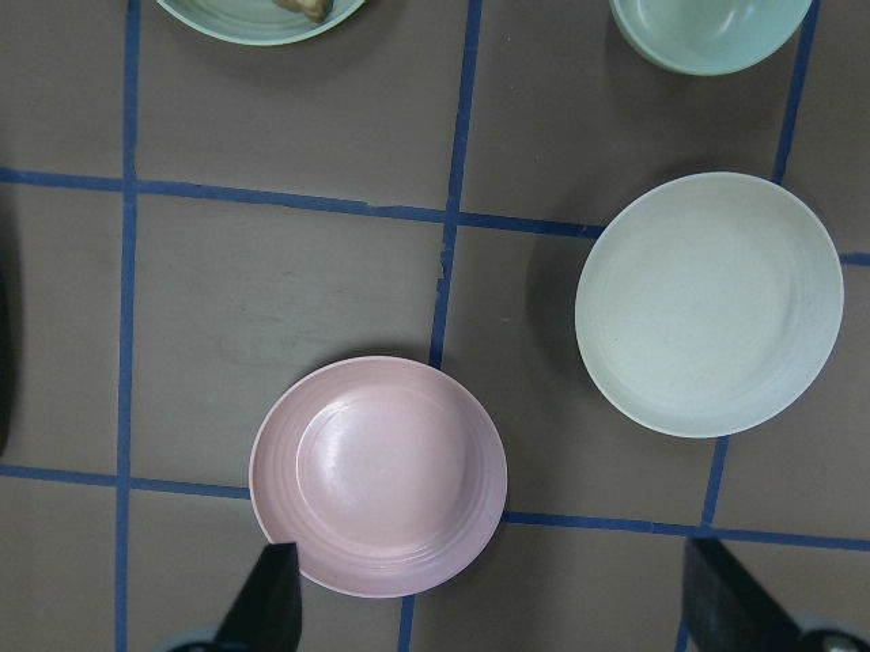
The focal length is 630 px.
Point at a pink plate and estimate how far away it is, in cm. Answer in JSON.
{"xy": [378, 469], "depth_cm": 51.9}
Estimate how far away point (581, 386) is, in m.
0.510
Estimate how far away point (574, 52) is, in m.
0.461
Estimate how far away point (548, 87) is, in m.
0.466
